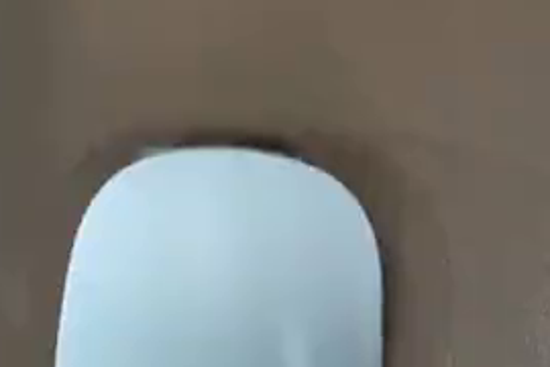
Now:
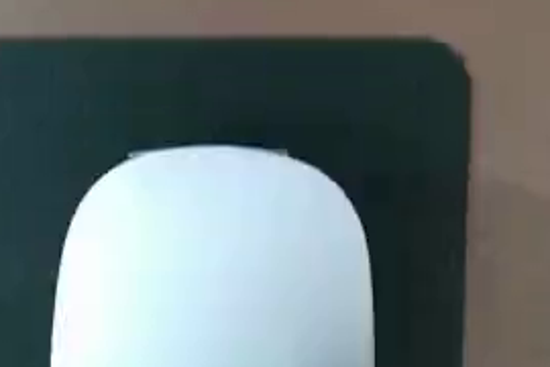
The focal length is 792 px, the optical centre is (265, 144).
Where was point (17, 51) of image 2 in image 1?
out of view
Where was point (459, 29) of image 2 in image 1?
out of view
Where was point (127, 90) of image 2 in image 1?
out of view
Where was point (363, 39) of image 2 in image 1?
out of view
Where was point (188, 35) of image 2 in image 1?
out of view
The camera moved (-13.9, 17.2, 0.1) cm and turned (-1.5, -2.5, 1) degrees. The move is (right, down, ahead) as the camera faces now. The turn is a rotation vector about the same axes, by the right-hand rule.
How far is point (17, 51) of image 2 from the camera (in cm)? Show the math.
Match in image 1: out of view, so can't triangulate
Estimated depth ≈ 17.2 cm
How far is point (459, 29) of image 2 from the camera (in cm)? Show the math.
Match in image 1: out of view, so can't triangulate
Estimated depth ≈ 16.9 cm
